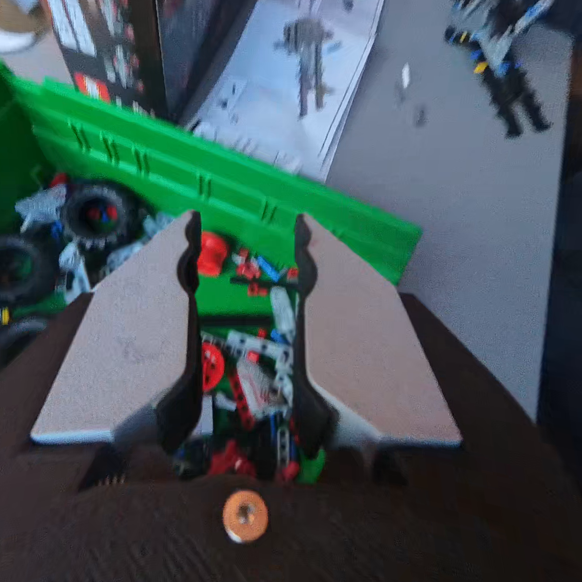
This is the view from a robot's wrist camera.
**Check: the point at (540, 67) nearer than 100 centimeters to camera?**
yes

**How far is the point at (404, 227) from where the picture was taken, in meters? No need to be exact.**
0.23

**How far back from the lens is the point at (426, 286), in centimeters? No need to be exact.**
34

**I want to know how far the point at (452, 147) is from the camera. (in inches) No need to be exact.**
15

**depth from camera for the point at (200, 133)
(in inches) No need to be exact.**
13

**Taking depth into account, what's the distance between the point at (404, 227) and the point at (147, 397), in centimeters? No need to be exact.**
19

